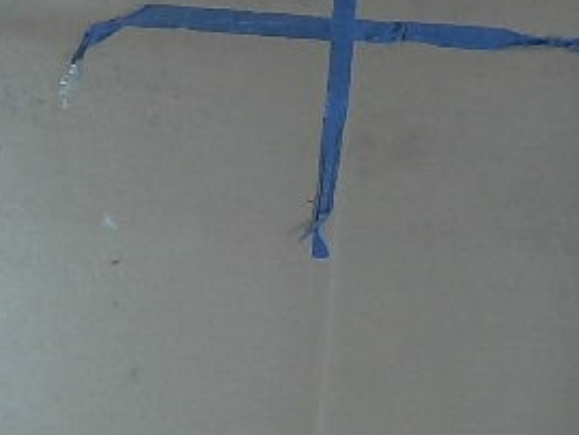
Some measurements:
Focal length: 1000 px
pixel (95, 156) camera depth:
44 cm
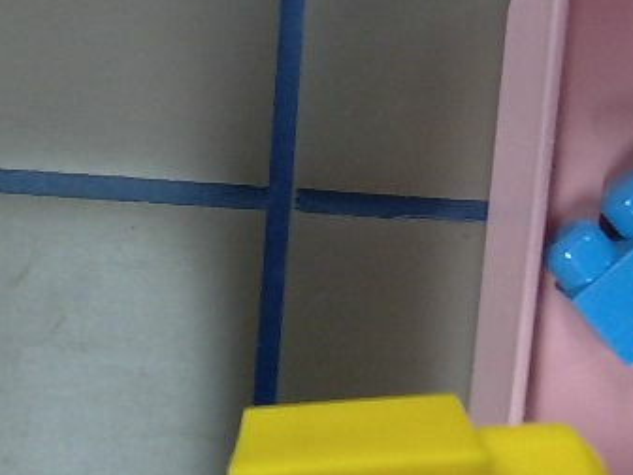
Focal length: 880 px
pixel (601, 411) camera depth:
41 cm
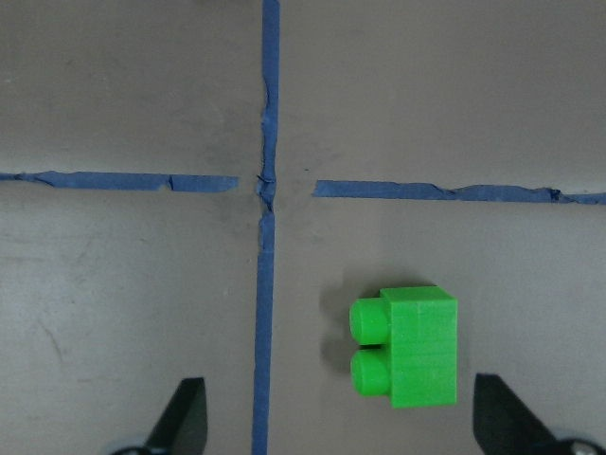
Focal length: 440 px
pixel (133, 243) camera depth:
26 cm
